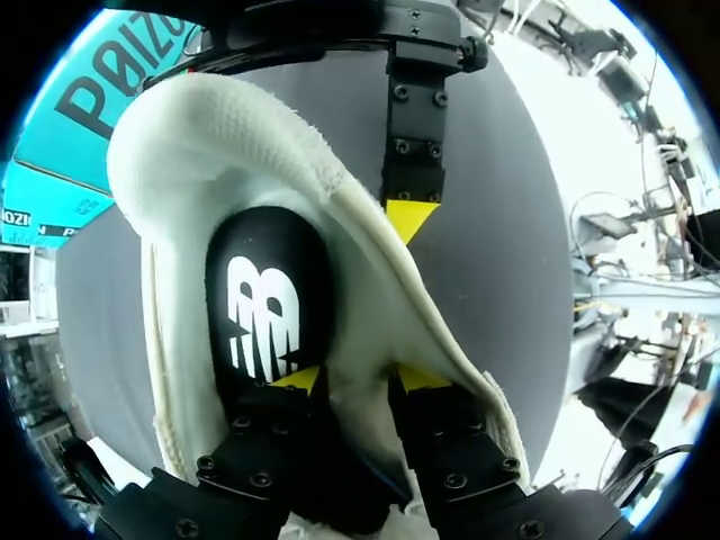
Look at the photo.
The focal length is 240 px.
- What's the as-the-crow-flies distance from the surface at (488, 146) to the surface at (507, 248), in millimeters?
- Approximately 76mm.
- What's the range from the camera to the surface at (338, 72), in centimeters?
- Approximately 13.7cm.
